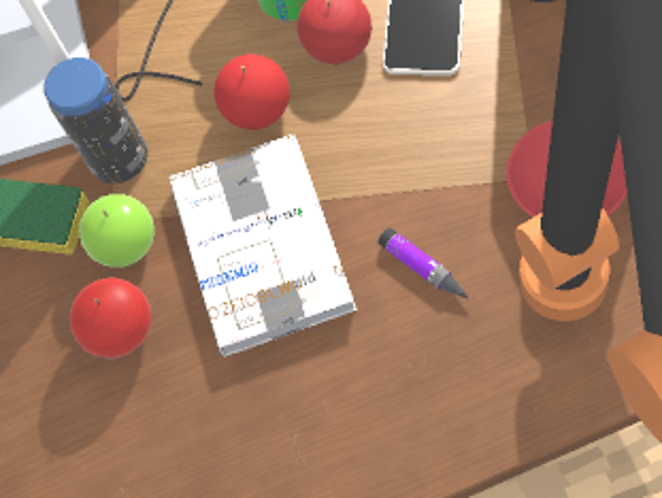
How far is the spot at (x=86, y=126) from the marker seen at (x=420, y=262)?
A. 0.759 m
B. 0.325 m
C. 0.496 m
=> B. 0.325 m
I'm wondering how far the spot at (x=111, y=288) is from the spot at (x=267, y=222).
A. 0.290 m
B. 0.156 m
=> B. 0.156 m
Tell me the distance from the camera to the marker seen at (x=420, y=262).
A. 1.126 m
B. 0.636 m
C. 1.994 m
=> A. 1.126 m
Of the spot at (x=39, y=56) and the spot at (x=220, y=492), which has the smaller depth?
A. the spot at (x=220, y=492)
B. the spot at (x=39, y=56)
=> A. the spot at (x=220, y=492)
Let me know whether the spot at (x=120, y=184) is farther from the camera than 2 m.
A. No
B. Yes
=> A. No
Work out how far the spot at (x=39, y=56) is from the spot at (x=120, y=184).
A. 0.290 m
B. 0.174 m
=> B. 0.174 m
Work out how far the spot at (x=107, y=133) is from the spot at (x=220, y=492).
A. 0.594 m
B. 0.341 m
=> B. 0.341 m
What distance is the spot at (x=111, y=288) from the camera at?
A. 2.412 m
B. 5.245 m
C. 1.109 m
D. 0.510 m
=> C. 1.109 m
